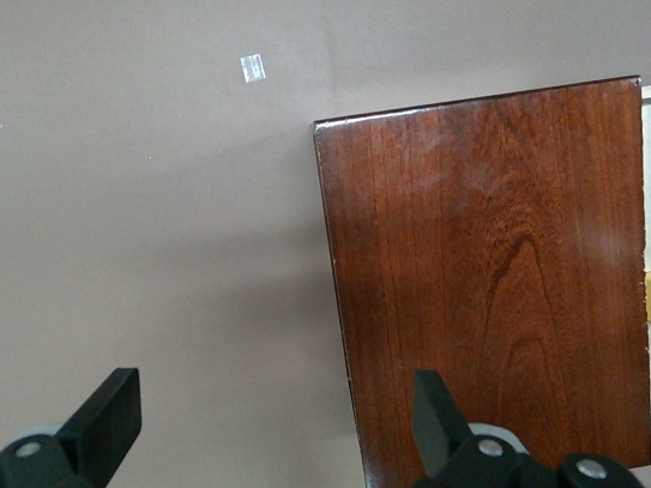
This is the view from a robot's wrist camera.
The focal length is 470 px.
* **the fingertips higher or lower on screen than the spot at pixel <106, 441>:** higher
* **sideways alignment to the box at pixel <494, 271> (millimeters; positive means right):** 163
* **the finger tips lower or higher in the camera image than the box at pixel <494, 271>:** lower
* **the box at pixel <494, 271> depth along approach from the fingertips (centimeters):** 21.4
